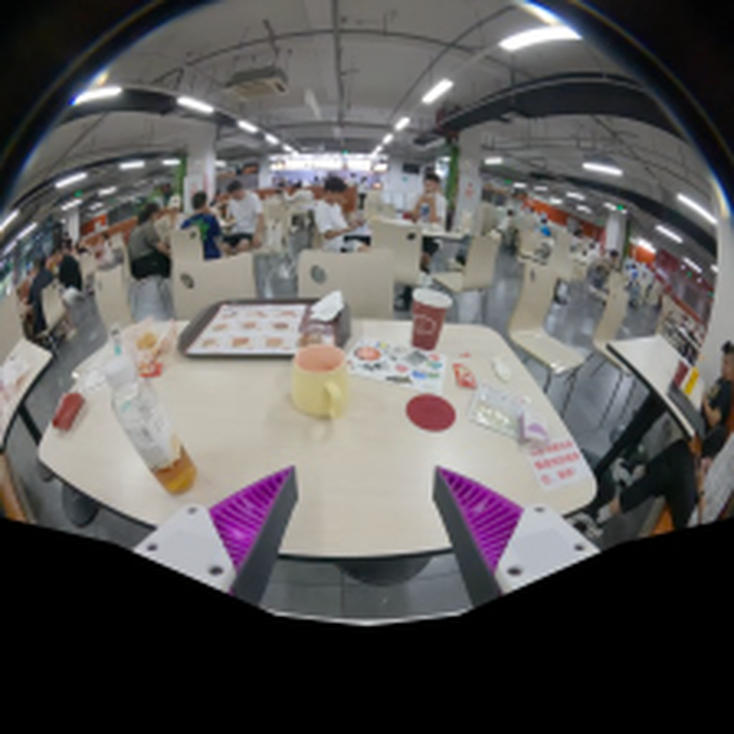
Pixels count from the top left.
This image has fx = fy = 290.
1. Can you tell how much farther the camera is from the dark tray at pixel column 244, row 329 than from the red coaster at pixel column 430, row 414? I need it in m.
About 0.189 m further away.
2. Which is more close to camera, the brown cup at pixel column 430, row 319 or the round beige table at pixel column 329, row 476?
the round beige table
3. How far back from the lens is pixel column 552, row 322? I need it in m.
Estimated at 2.905 m.
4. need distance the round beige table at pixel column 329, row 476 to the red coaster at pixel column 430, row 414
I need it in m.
My estimate is 0.213 m.
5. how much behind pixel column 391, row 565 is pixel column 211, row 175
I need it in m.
Pixel column 211, row 175 sits 4.352 m further back.
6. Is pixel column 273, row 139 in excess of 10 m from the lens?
No.
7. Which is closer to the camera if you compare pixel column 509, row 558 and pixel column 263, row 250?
The closer one is pixel column 509, row 558.
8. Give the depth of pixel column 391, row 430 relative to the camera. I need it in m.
Approximately 0.457 m.
